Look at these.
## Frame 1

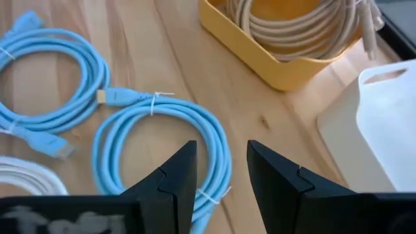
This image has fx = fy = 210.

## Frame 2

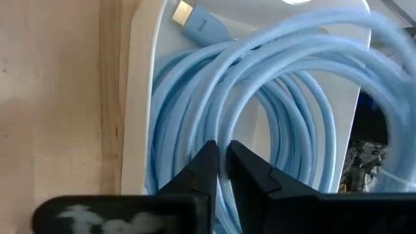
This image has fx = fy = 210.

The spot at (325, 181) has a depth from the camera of 14.3 cm.
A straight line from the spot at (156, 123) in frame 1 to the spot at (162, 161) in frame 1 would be 4.3 cm long.
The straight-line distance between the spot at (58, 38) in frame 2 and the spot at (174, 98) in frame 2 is 7.0 cm.
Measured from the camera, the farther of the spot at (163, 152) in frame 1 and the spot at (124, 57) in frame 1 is the spot at (124, 57) in frame 1.
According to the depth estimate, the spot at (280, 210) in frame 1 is 7.5 cm from the camera.
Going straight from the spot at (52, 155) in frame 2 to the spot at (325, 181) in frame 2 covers 17.3 cm.
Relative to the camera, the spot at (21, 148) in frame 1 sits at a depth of 20.3 cm.
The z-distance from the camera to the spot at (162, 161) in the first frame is 21.7 cm.
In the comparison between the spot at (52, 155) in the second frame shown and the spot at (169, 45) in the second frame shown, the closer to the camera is the spot at (52, 155) in the second frame shown.
